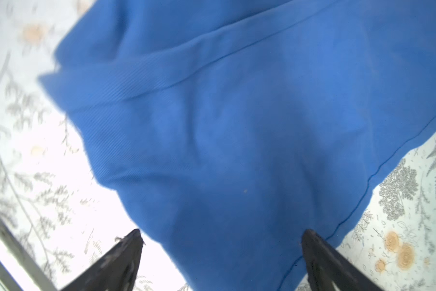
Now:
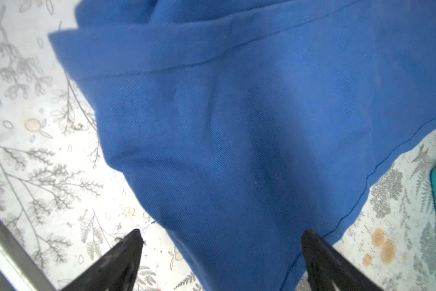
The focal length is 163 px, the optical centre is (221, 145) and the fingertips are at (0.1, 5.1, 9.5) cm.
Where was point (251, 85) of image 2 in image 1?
[232, 96]
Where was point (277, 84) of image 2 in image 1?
[261, 92]
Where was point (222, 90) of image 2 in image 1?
[202, 105]
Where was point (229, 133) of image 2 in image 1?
[213, 145]
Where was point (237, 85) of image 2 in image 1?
[217, 98]
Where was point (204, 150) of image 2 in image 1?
[190, 162]
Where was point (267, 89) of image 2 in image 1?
[250, 99]
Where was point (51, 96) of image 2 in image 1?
[51, 125]
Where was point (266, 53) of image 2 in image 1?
[245, 64]
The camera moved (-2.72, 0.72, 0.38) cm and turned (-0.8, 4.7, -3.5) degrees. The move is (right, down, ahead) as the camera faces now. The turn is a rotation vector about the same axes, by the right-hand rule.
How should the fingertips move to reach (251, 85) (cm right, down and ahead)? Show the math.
In image 1: (232, 96)
Lens distortion: small
Without the rotation = (232, 96) rotated by (0.8, -4.7, 3.5) degrees = (222, 94)
Disparity in x = 222 - 251 = -29 px
Pixels from centre = 222 - 221 = 1 px
Depth = (focal length * move right - pixels from centre * move ahead) / disparity = (163 * (-2.72) - 1 * 0.38) / (-29) = (-443.36 - 0.38) / (-29) = -443.74 / (-29) = 15.3 cm
Right of the camera: about 2.9 cm
Down from the camera: about -5.3 cm
Offset = (right, down, depth) - fingertips = (2.9, -5.3, 15.3) - (0.1, 5.1, 9.5) = (2.8, -10.4, 5.8) cm
Between the fingers? no
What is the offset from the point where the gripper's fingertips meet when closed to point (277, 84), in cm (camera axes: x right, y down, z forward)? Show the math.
In image 1: (261, 92)
Lens distortion: small
Without the rotation = (261, 92) rotated by (0.8, -4.7, 3.5) degrees = (250, 93)
Disparity in x = 250 - 277 = -27 px
Pixels from centre = 250 - 221 = 29 px
Depth = (focal length * move right - pixels from centre * move ahead) / disparity = (163 * (-2.72) - 29 * 0.38) / (-27) = (-443.36 - 11.02) / (-27) = -454.38 / (-27) = 16.8 cm
Right of the camera: about 5.8 cm
Down from the camera: about -5.9 cm
Offset = (right, down, depth) - fingertips = (5.8, -5.9, 16.8) - (0.1, 5.1, 9.5) = (5.7, -11.0, 7.3) cm
Between the fingers? no
